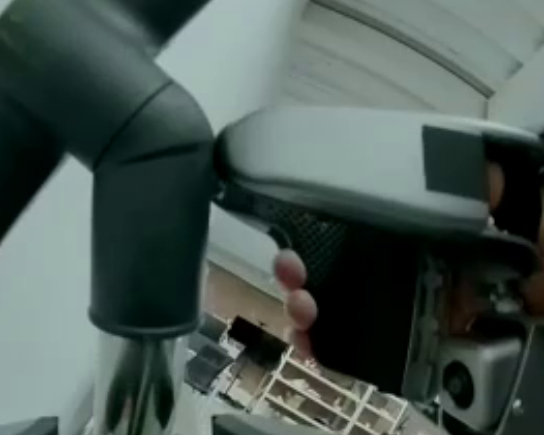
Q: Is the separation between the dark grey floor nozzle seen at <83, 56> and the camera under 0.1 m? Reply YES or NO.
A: YES.
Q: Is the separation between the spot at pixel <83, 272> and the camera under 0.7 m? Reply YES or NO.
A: YES.
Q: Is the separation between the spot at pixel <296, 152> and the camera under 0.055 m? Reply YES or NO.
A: NO.
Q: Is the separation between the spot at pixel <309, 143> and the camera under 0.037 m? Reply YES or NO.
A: NO.
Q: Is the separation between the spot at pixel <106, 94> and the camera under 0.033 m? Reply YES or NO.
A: NO.
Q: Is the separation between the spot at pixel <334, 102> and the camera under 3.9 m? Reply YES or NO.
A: YES.
